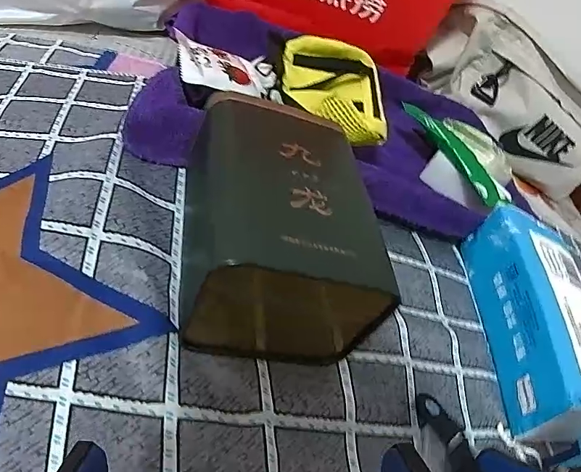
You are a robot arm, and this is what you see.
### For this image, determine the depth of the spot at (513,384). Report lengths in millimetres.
249mm.

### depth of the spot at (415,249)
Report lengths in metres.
0.312m.

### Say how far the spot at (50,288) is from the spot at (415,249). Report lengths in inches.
9.4in.

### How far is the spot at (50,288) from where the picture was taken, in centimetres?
17.2cm.

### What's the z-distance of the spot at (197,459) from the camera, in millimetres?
152mm.

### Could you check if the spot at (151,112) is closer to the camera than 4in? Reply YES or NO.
NO.

